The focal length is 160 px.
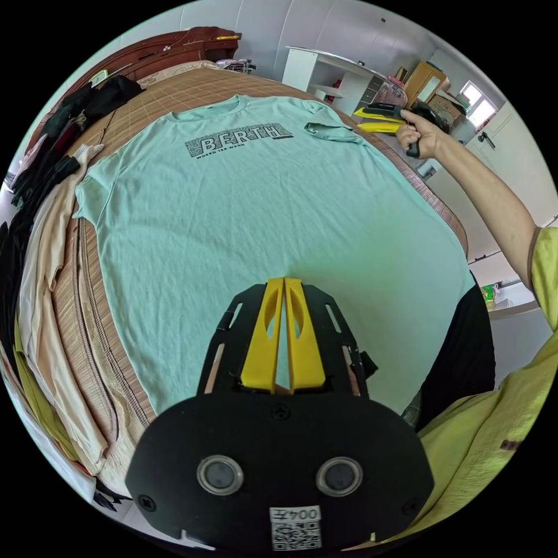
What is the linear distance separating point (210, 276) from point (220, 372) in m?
0.148

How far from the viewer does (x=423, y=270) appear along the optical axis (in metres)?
0.235

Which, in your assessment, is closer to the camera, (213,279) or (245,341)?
(245,341)

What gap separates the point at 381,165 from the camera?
31.8 cm

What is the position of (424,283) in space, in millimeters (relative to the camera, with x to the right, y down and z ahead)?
(262, 6, 227)

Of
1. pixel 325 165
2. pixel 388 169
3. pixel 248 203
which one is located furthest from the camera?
pixel 388 169

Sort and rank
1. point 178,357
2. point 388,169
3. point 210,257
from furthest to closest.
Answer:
point 388,169 > point 210,257 > point 178,357

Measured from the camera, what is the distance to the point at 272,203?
0.235 metres

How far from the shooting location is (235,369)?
2.49 inches

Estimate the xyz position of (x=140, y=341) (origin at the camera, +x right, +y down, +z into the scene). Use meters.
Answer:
(-0.172, 0.075, 0.153)

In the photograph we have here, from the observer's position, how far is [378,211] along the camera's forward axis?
0.859 feet

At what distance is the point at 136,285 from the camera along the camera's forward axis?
0.172m

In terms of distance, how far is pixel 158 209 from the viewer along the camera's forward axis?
0.205 meters

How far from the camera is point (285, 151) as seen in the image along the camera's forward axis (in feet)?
0.910

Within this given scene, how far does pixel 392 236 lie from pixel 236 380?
0.312m

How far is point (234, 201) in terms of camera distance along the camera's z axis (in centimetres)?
22.7

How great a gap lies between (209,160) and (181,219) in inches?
5.50

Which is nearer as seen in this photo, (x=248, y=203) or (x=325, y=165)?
(x=248, y=203)

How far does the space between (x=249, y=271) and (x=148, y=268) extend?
13.9 centimetres

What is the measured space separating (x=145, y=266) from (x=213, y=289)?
0.107 m

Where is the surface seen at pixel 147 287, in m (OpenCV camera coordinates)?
(-0.170, 0.010, 0.174)

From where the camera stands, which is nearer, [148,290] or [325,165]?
[148,290]

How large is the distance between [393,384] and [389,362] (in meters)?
0.035
